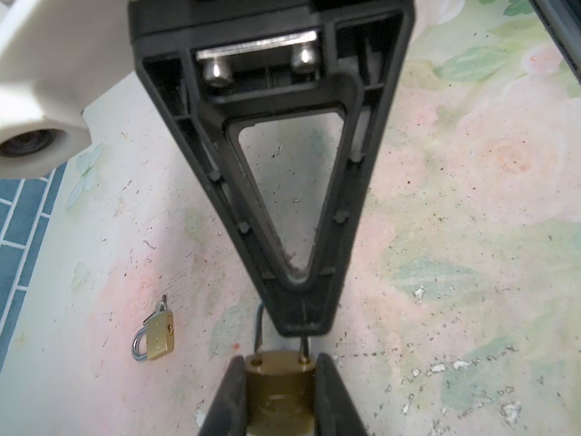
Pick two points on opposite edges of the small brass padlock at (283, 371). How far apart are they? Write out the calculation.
Real size: about 1.8 cm
Edges: (245, 371), (314, 371)
Size in pixels = 314 - 245 = 69 px
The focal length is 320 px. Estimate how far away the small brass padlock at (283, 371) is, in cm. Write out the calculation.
Distance = focal length * real size / size in pixels = 320 * 1.8 / 69 = 8.3 cm
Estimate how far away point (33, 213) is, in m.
0.579
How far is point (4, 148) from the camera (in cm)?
9.9
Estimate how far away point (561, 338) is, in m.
0.162
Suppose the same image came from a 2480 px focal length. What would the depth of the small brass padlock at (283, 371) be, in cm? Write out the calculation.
Distance = focal length * real size / size in pixels = 2480 * 1.8 / 69 = 64.7 cm
